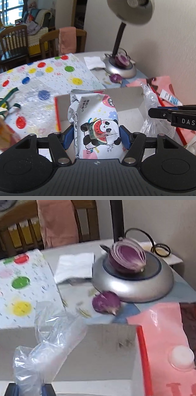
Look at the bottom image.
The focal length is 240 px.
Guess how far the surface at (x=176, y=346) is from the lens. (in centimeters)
32.9 cm
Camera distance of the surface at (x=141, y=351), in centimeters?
22.6 cm
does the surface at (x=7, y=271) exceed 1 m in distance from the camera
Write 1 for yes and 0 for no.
0
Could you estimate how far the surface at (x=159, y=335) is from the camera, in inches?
13.9 in
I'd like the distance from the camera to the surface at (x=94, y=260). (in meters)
0.553 m
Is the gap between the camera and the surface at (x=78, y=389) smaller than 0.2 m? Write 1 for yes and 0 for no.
0
